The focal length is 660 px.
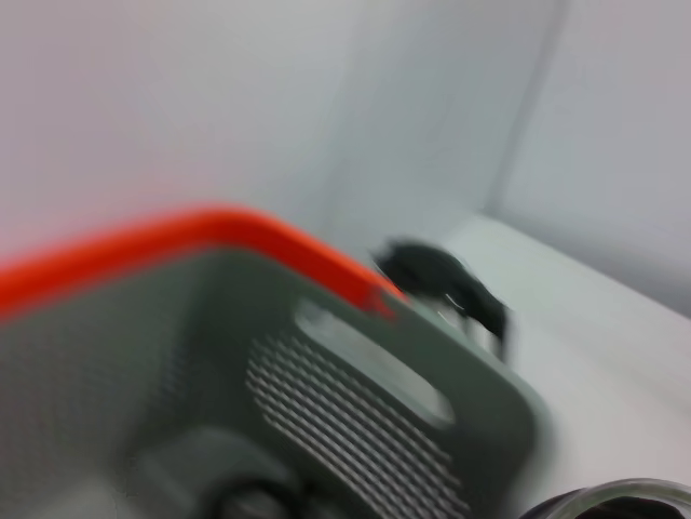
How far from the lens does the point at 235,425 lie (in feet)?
1.674

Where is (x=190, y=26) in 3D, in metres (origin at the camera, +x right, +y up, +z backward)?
(-0.083, 0.134, -0.373)

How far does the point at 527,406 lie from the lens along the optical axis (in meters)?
0.343

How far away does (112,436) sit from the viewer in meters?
0.450

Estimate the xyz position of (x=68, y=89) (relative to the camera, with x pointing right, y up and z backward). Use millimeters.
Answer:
(-135, 88, -333)

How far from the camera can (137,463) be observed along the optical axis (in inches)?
18.88

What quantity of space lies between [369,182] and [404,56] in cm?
11.8

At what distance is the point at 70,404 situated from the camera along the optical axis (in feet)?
1.337

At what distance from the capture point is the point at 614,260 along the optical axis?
0.886 meters

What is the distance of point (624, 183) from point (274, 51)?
575 millimetres

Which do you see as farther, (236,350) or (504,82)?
(504,82)

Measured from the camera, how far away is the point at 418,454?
0.414 metres

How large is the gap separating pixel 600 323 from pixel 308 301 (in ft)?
1.524

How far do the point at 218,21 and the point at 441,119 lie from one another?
34.1 cm

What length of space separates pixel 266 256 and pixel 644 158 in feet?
1.916

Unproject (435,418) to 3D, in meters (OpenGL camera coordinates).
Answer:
(0.059, -0.094, -0.401)

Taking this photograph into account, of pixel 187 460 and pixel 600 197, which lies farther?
pixel 600 197

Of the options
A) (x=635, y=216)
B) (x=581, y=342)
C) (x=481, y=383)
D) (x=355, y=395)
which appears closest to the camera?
(x=481, y=383)

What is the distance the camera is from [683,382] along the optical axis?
0.704m

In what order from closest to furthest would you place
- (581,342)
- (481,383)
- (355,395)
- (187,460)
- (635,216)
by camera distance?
(481,383)
(355,395)
(187,460)
(581,342)
(635,216)

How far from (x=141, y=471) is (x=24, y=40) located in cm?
30.6

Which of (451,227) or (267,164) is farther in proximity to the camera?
(451,227)

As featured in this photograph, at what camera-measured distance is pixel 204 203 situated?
17.72 inches
